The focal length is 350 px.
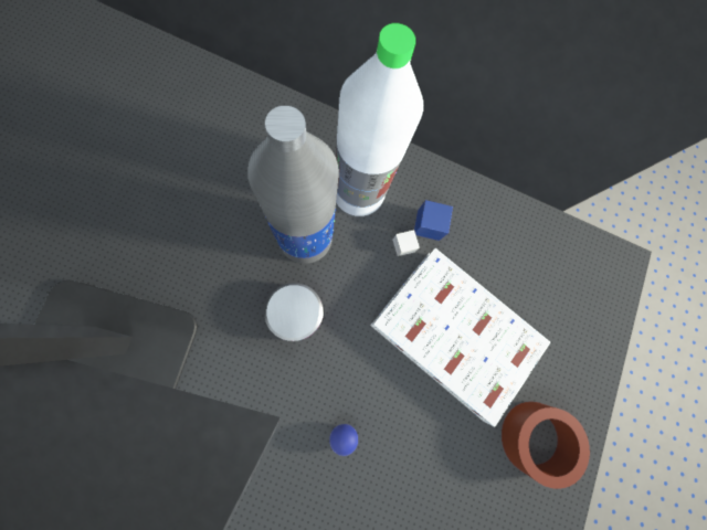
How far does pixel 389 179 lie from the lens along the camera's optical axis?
469mm

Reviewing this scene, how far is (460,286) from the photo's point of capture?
53.5 cm

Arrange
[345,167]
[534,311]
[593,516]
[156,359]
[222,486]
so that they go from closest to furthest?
[222,486] → [345,167] → [156,359] → [534,311] → [593,516]

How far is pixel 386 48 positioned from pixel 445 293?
13.86 inches

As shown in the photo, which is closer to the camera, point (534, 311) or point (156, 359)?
point (156, 359)

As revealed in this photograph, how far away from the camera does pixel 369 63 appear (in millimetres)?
316

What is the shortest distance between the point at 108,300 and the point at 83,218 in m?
0.14

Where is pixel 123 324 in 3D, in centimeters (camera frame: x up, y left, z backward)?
(-8.6, 33.7, -50.4)

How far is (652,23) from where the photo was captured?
0.50 meters

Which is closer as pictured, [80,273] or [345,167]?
[345,167]

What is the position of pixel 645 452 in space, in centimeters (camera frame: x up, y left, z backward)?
(-67.4, -105.2, -124.3)

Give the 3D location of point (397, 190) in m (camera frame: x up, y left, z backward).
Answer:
(0.129, -0.075, -0.596)

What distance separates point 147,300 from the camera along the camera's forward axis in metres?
0.52

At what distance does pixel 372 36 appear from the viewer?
720mm

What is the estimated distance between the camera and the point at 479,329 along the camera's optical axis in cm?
52.4

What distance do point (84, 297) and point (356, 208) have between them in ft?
1.39

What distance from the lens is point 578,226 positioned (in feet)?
2.01

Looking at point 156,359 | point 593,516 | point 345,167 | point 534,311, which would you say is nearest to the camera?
point 345,167

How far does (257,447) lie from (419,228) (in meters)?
0.38

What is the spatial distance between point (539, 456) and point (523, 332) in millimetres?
191

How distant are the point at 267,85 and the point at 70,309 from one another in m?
0.48

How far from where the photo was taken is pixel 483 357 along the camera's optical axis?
20.33 inches

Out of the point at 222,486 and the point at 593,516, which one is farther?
the point at 593,516
